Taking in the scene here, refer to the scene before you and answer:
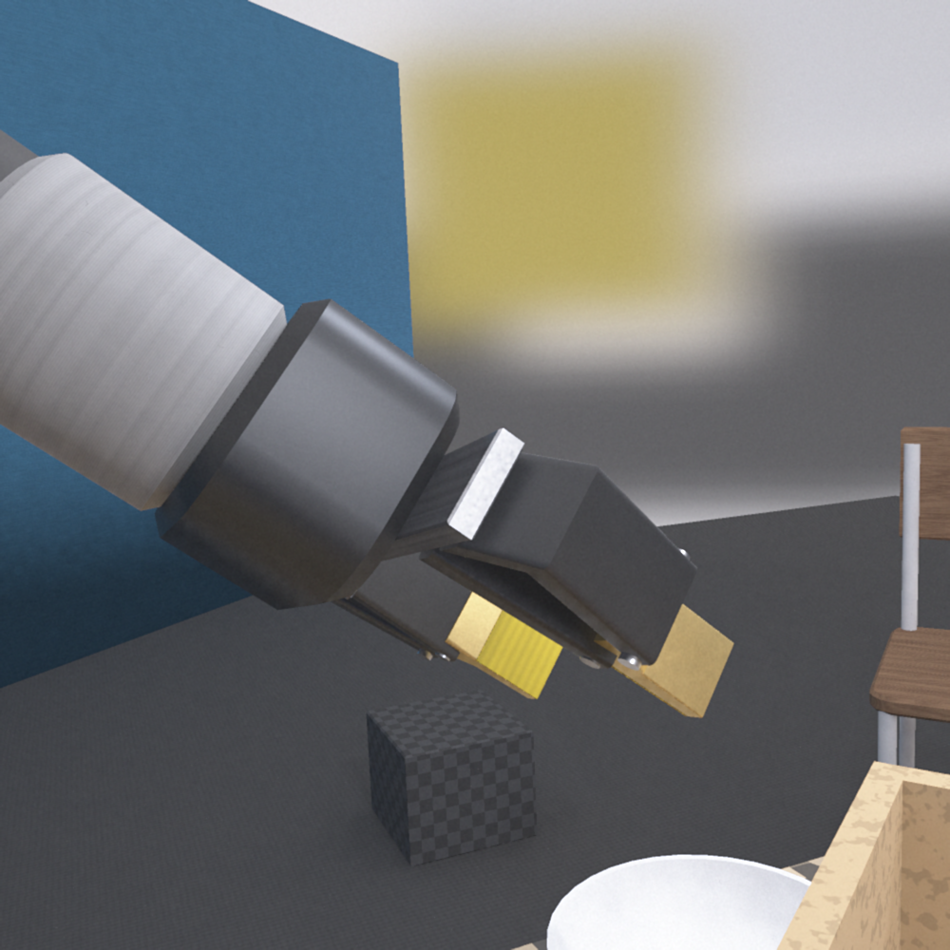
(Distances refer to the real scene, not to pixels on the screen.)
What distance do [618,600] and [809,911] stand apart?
7.1cm

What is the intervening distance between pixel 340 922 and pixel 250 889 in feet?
0.758

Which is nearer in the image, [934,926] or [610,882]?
[934,926]

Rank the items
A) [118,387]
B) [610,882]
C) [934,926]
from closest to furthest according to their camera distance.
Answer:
[118,387] → [934,926] → [610,882]

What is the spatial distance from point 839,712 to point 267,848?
1559mm

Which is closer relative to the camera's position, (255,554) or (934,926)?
(255,554)

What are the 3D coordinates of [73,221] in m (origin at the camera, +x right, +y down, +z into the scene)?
(-0.078, -0.049, 0.191)

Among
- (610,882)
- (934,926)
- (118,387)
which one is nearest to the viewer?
(118,387)

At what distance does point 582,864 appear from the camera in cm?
197.0

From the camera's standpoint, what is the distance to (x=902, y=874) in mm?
244

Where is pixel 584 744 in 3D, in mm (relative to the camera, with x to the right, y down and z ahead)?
(284, 698, 2551)

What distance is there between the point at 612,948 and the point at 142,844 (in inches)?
77.62

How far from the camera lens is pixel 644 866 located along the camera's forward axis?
0.442 meters

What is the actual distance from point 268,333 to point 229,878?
2.012 m

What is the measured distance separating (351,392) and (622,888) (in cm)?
32.4

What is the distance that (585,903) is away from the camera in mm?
423

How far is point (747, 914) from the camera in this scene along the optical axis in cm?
43.3

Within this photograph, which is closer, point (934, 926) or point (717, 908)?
point (934, 926)

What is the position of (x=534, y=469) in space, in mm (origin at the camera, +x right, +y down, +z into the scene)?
(11, -1, 184)

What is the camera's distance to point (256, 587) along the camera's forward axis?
0.746 feet

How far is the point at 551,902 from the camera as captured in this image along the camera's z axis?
1.843 meters

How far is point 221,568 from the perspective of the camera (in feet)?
0.747

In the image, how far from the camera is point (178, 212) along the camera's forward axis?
3.809 metres
